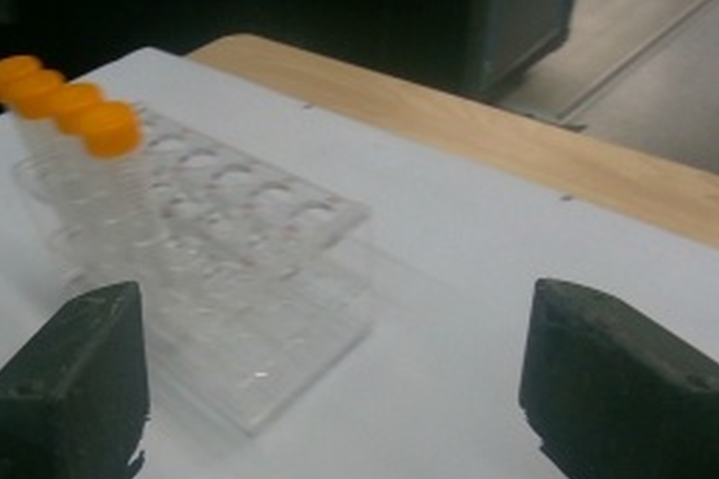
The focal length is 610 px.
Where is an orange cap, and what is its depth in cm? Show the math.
Position in the image: (110, 126)
Opposite edges: (84, 138), (137, 121)
Size in the image = √((137 - 84)² + (138 - 121)²) = 56 px
Actual size ≈ 1.9 cm
Distance = focal length × actual size / size in the image = 610 × 1.9 / 56 = 20.7 cm
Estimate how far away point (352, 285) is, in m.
0.311
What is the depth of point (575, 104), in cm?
175.6
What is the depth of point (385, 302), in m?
0.304
